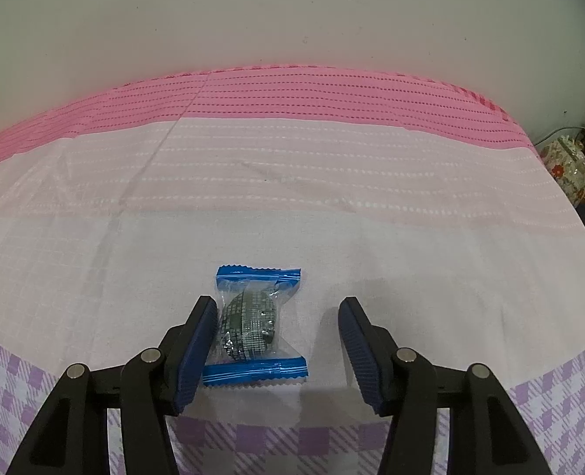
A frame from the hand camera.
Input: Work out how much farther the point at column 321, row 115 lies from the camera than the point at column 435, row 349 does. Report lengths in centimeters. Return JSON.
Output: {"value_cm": 13.8}
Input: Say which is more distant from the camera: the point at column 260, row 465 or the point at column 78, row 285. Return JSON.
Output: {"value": "point at column 78, row 285"}
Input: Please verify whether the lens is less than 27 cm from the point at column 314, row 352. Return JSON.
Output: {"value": true}
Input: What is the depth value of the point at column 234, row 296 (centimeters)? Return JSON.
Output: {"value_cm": 11.8}
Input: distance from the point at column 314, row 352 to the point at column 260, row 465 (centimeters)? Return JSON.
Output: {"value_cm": 5.7}
